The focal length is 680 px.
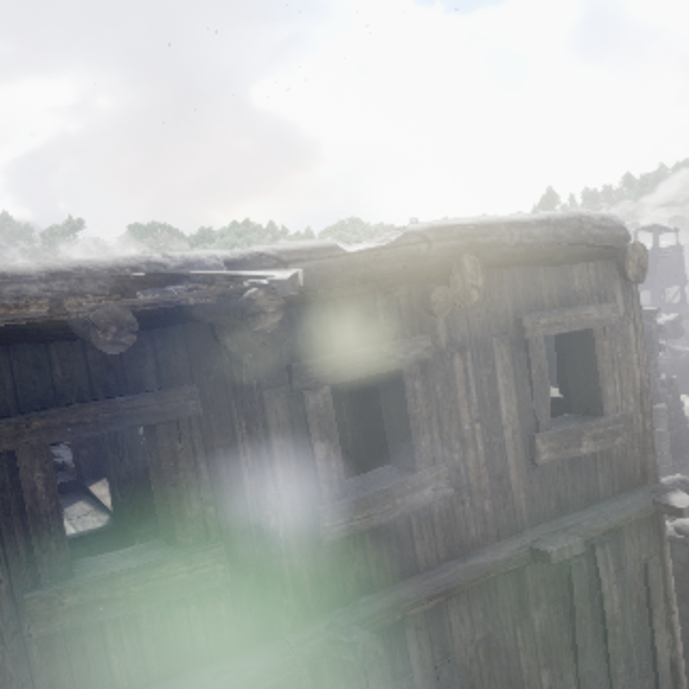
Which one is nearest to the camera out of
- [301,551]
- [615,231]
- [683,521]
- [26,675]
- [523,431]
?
[26,675]

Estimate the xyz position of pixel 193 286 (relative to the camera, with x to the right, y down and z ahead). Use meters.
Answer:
(-0.78, -0.28, 3.52)

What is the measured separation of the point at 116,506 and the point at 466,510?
492cm

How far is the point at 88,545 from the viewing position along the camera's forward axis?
27.7 feet

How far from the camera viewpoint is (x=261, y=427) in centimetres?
506

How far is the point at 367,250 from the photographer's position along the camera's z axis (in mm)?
5597

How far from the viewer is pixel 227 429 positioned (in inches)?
195

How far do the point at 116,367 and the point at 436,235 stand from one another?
2903mm

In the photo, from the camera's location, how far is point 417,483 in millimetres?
5699

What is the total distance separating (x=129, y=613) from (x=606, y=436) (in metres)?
4.88

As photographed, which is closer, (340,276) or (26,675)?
(26,675)

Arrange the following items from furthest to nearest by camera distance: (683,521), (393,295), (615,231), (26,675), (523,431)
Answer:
(683,521), (615,231), (523,431), (393,295), (26,675)

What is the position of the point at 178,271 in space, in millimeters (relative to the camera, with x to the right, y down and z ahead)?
(-1178, -493, 4832)

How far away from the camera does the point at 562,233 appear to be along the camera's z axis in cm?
671

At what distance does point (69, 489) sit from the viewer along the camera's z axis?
10717 mm

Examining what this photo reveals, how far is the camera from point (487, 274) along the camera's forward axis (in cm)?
627

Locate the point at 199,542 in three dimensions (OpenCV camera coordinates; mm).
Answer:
(-1044, 1430, 4743)

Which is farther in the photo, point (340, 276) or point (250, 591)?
point (340, 276)

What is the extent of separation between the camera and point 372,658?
5.41m

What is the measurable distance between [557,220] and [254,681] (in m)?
4.95

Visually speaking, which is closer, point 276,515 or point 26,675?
point 26,675

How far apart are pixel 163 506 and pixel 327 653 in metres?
1.70

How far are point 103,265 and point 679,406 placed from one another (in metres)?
34.2
